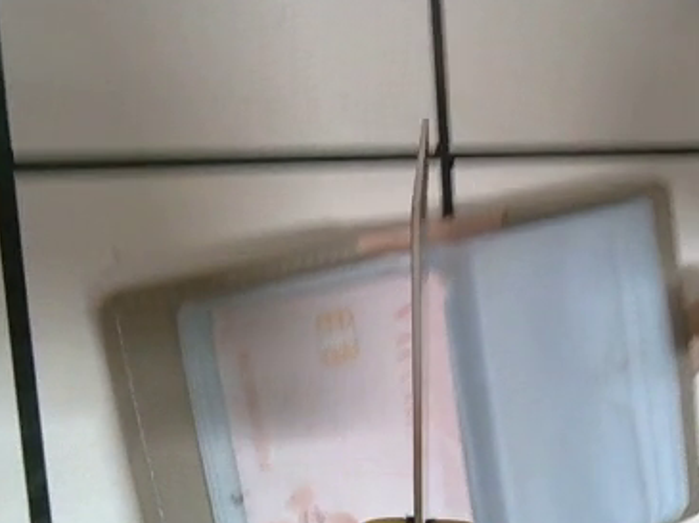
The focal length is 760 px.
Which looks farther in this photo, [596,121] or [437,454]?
[596,121]

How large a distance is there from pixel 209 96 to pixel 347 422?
0.08 m

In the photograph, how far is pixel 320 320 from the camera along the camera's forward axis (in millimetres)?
168

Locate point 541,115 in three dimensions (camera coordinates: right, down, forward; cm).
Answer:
(5.2, -3.9, 20.2)

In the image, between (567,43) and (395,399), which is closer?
(395,399)

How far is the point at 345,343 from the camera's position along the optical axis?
0.17m

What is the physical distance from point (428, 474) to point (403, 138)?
3.19 inches

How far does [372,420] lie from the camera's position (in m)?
0.17

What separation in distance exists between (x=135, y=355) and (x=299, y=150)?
5.8 cm

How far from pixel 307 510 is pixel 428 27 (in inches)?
4.66

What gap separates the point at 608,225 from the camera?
200 millimetres

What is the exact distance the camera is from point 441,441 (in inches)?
7.06

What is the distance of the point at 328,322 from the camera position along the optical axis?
0.553 ft

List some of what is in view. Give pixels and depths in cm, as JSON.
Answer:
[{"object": "pink-printed card", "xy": [307, 414], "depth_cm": 16.7}, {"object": "card holder", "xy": [565, 357], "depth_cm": 19.4}]

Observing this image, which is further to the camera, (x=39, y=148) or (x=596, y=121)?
(x=596, y=121)

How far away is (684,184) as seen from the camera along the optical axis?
22.4 centimetres

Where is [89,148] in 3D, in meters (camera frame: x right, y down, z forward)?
(-0.052, -0.023, 0.158)

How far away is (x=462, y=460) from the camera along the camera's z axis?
0.597 ft
